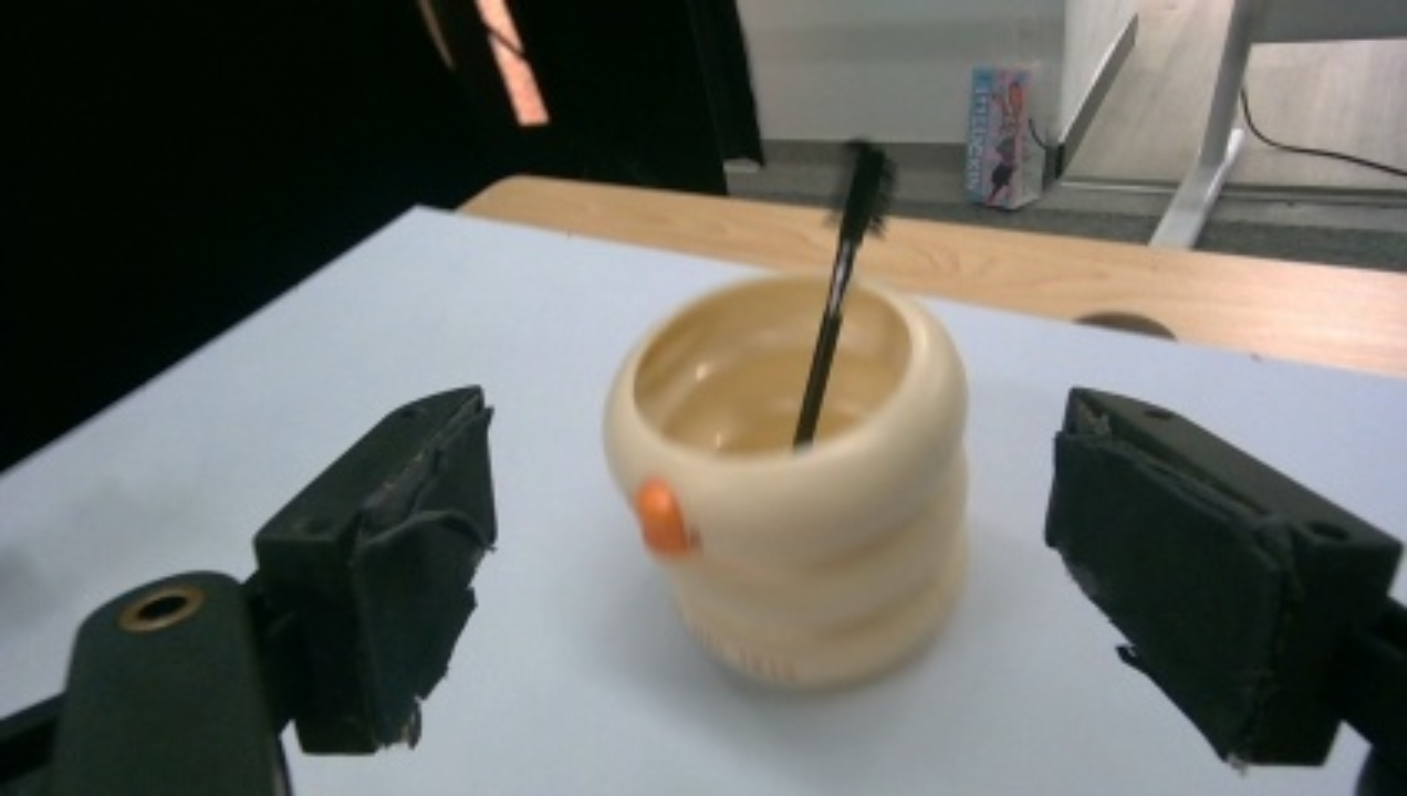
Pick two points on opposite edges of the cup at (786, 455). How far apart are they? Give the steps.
Actual size ≈ 12.7 cm
Opposite edges: (786, 276), (786, 684)
Size in pixels = 684 − 276 = 408 px
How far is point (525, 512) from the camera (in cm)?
31.8
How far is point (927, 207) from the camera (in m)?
1.57
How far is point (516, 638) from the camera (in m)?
0.27
